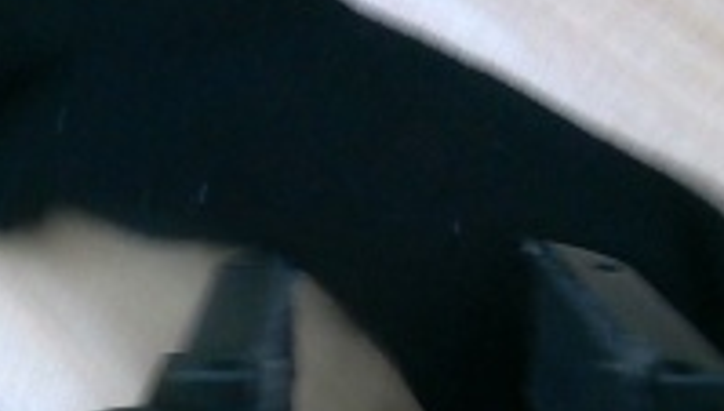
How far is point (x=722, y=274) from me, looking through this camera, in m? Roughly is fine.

0.12

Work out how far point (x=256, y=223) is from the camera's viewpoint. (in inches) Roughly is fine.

5

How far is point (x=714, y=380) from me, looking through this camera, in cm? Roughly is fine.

7

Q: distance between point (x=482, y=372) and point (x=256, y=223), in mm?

45

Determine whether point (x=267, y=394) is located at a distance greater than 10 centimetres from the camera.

Nope

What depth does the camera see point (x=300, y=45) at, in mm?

161

